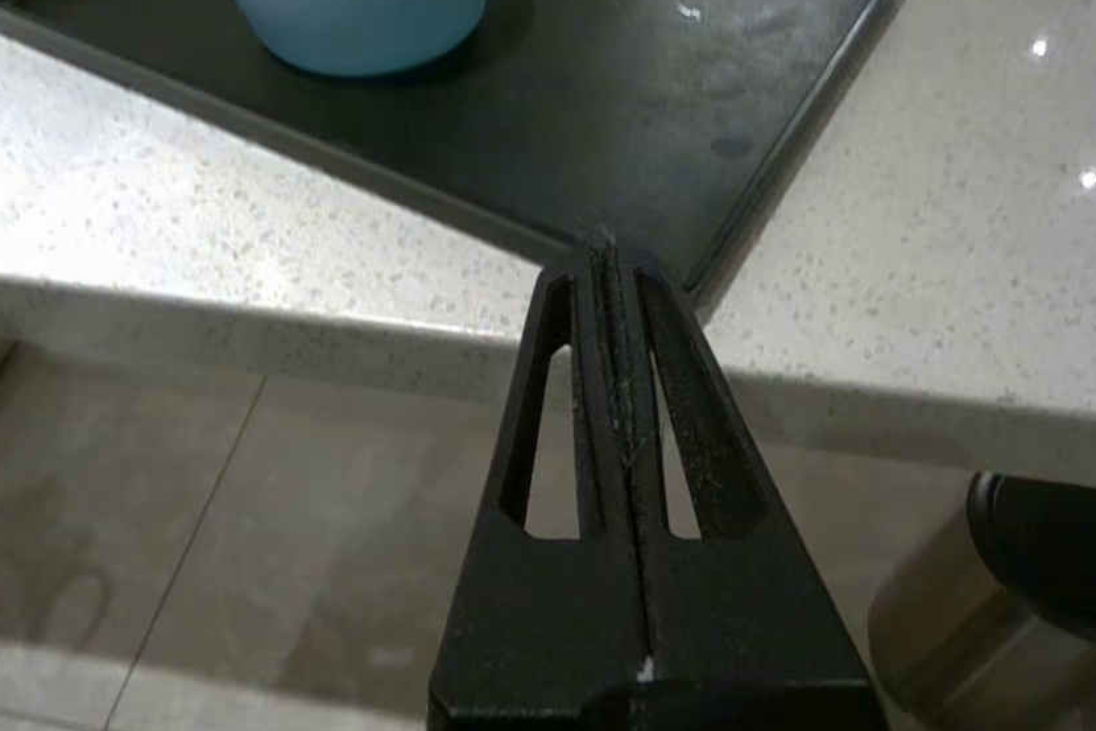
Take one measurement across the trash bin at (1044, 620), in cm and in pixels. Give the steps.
Real size ≈ 20.7 cm
Edge pixels: (964, 504), (1090, 686)
Size in pixels = √((1090 − 964)² + (686 − 504)²) = 221 px
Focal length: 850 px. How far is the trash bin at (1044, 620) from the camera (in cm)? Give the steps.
Distance from the camera = focal length × real size ÷ size in pixels = 850 × 20.7 ÷ 221 = 79.6 cm
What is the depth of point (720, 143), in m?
0.310
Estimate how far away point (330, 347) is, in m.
0.268
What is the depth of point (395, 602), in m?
1.059
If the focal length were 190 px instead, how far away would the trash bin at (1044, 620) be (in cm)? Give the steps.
Distance from the camera = focal length × real size ÷ size in pixels = 190 × 20.7 ÷ 221 = 17.8 cm
